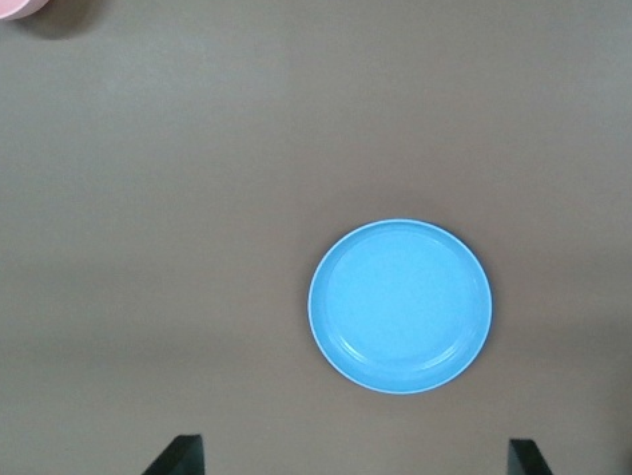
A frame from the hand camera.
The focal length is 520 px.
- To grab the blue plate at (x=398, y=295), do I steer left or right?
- Right
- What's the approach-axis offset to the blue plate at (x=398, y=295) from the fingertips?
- 415 mm
